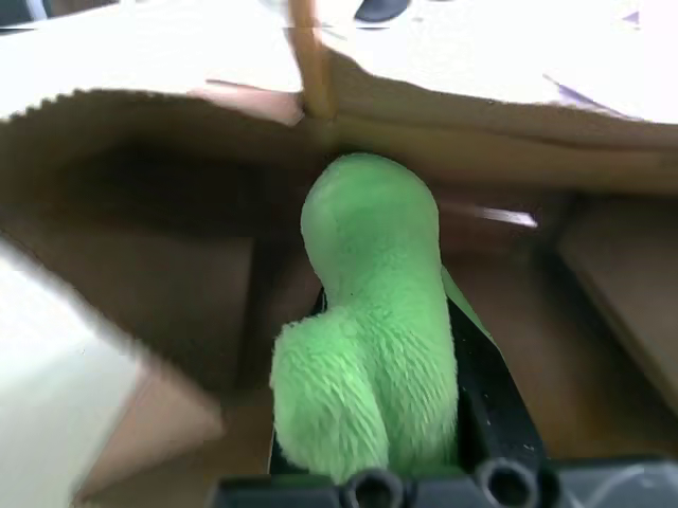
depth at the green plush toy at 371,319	51 mm
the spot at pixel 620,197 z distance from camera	89 mm
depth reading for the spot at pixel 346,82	61 mm
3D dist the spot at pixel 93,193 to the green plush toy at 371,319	57 mm
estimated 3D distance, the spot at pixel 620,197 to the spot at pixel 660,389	42 mm
